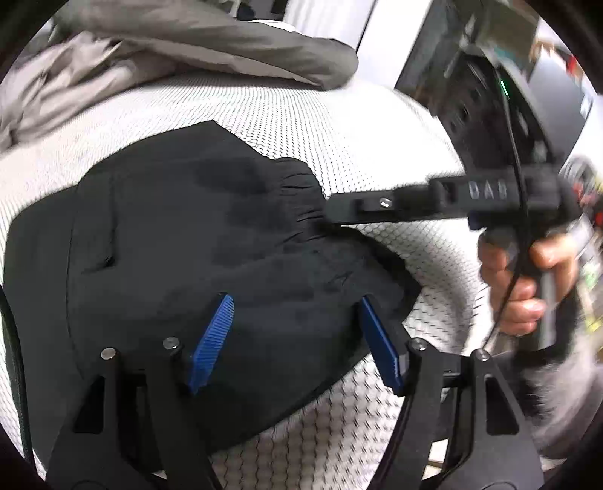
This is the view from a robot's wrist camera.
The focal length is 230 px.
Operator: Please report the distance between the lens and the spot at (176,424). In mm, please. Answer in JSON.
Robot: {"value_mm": 41}
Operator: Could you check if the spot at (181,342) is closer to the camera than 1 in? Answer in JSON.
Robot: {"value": false}
